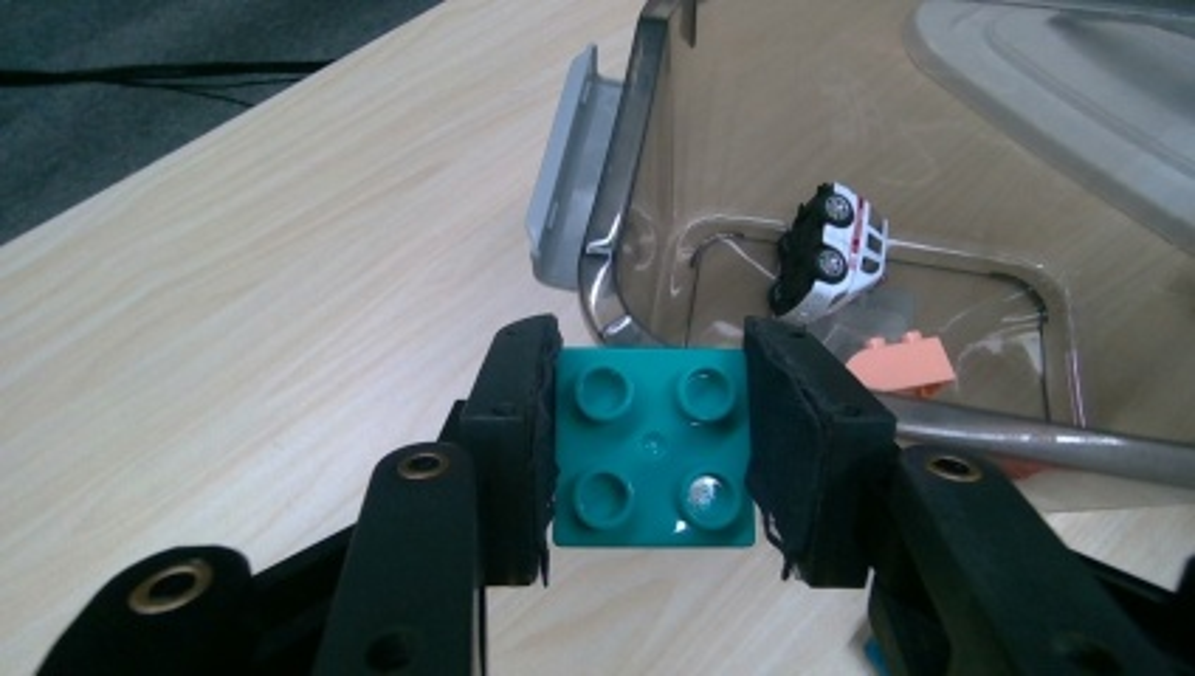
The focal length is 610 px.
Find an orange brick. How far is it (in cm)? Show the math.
Position in the image: (903, 364)
Opposite edges: (850, 358), (951, 365)
Size in the image = √((951 - 850)² + (365 - 358)²) = 101 px
True size ≈ 4.0 cm
Depth = focal length · true size / size in the image = 610 · 4.0 / 101 = 24.2 cm
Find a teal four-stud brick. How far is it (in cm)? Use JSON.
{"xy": [652, 449], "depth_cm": 10.4}
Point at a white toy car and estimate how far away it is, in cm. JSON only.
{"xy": [832, 246], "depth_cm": 26.0}
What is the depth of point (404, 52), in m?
0.386
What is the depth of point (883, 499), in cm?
7.4
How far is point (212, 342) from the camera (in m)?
0.308
